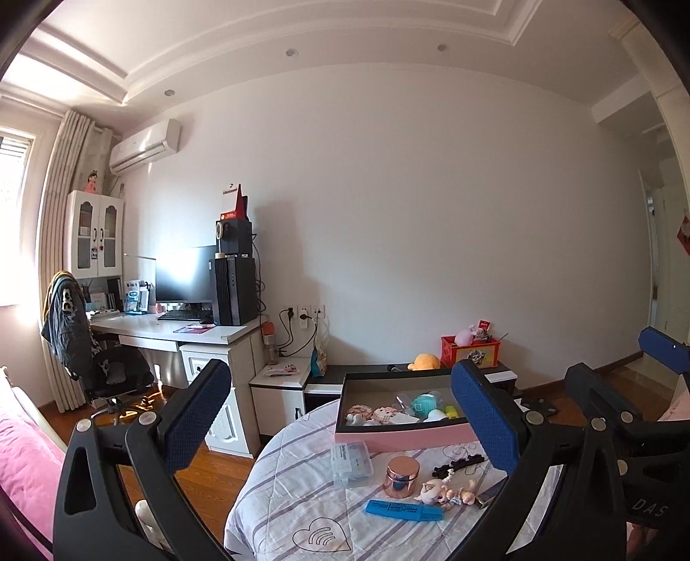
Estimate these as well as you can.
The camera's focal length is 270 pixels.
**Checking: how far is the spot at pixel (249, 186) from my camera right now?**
164.9 cm

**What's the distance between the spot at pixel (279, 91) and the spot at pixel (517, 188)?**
189.8 cm

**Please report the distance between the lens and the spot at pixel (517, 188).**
148.3 cm

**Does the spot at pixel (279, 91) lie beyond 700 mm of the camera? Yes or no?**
yes

